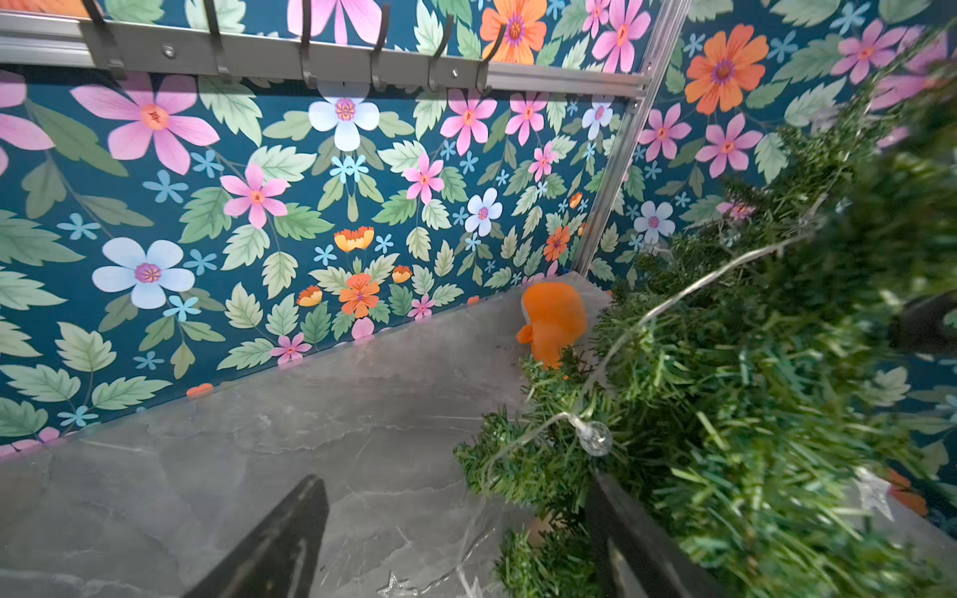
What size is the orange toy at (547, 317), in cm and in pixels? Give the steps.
Physical size ≈ 12.3 cm
Edge pixels: (522, 297), (576, 341)
Apparent size = √((576 − 522)² + (341 − 297)²) = 70 px
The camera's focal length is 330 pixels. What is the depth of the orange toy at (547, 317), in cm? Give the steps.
Distance from the camera = focal length × physical size ÷ apparent size = 330 × 12.3 ÷ 70 = 58.0 cm
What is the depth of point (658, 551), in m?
0.068
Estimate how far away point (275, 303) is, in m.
0.496
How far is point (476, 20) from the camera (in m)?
0.439
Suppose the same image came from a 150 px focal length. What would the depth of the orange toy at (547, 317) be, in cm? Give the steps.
Distance from the camera = focal length × physical size ÷ apparent size = 150 × 12.3 ÷ 70 = 26.4 cm
